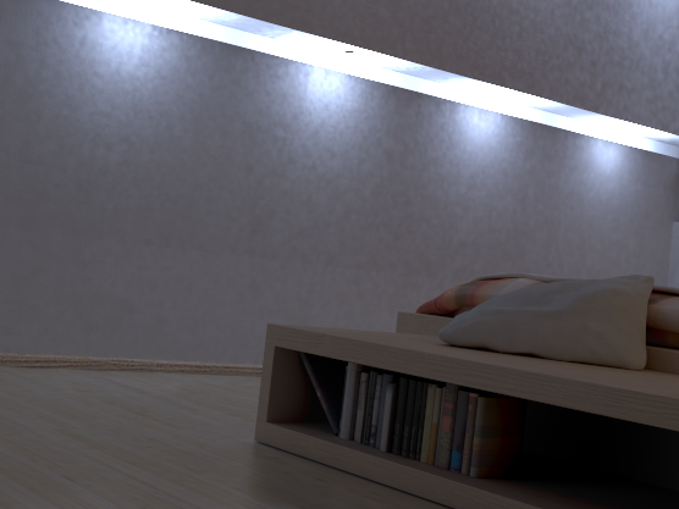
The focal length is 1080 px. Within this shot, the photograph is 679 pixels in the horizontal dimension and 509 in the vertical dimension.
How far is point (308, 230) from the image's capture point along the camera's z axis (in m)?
4.55

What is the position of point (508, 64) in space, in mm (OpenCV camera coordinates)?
(761, -861, 4934)

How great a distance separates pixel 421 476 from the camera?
230cm

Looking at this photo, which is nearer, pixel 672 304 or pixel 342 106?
pixel 672 304

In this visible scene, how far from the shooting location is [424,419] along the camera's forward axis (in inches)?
96.0

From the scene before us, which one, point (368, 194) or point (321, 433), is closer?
point (321, 433)

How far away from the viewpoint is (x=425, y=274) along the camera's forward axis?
4988 mm

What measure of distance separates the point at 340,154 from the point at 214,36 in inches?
30.7

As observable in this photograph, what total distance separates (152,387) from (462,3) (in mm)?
2224

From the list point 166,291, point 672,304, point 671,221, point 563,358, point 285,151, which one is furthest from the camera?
point 671,221

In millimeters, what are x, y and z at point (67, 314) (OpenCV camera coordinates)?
(-985, 217, 3879)

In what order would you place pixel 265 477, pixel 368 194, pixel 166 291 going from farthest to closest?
pixel 368 194 → pixel 166 291 → pixel 265 477

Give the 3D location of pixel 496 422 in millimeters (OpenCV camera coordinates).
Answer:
(332, 358, 2330)

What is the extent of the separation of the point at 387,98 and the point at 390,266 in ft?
2.45

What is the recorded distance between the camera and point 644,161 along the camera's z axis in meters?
5.97

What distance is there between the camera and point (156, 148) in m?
4.07

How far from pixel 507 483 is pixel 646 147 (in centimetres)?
406

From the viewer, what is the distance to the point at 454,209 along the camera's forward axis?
200 inches

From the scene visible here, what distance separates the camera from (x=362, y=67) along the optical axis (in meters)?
4.69

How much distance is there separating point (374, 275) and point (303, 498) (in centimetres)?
268

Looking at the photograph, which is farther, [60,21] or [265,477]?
[60,21]

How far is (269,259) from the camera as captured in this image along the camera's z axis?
4432 millimetres

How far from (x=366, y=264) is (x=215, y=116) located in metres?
1.00
